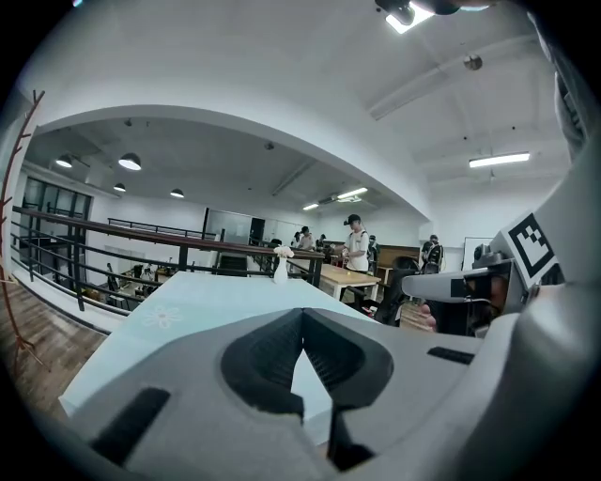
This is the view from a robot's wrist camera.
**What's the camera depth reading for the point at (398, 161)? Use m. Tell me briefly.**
Estimated at 2.20 metres.

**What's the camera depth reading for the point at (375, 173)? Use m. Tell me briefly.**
Estimated at 1.77 metres.

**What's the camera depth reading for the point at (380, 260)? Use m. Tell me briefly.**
Estimated at 4.19 metres.

